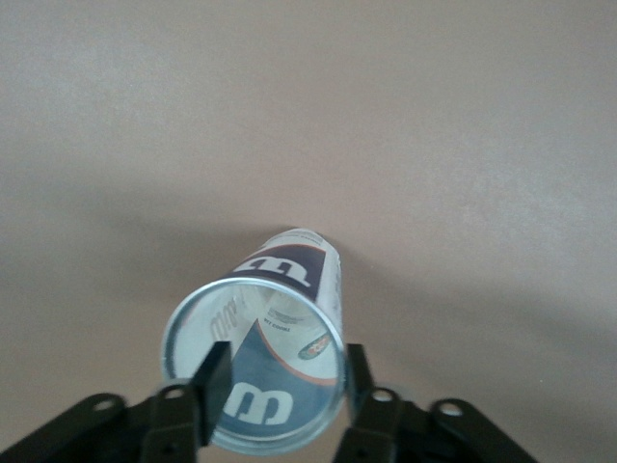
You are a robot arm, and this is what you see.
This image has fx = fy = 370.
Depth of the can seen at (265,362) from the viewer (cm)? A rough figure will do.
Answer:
18 cm
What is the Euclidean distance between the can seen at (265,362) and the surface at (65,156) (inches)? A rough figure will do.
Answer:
12 in
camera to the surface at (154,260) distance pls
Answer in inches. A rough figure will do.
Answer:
14 in
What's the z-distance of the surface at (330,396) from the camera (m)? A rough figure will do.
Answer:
0.15 m
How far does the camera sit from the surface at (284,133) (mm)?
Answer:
339 mm
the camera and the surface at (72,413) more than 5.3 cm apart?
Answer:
yep
